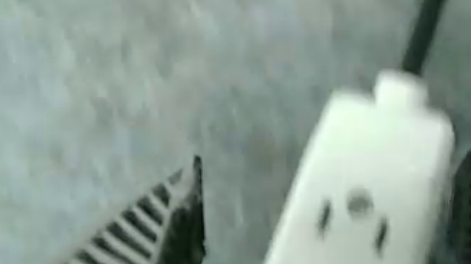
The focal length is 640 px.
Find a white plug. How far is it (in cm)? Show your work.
Pixel: (356, 227)
Edge pixels: (296, 178), (436, 226)
Apparent size = sqrt((436 - 296)**2 + (226 - 178)**2) = 148 px
Physical size ~ 3.0 cm
Depth = focal length * physical size / apparent size = 640 * 3.0 / 148 = 13.0 cm
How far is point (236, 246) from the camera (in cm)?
15.4
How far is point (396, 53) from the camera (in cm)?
16.1
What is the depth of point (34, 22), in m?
0.186
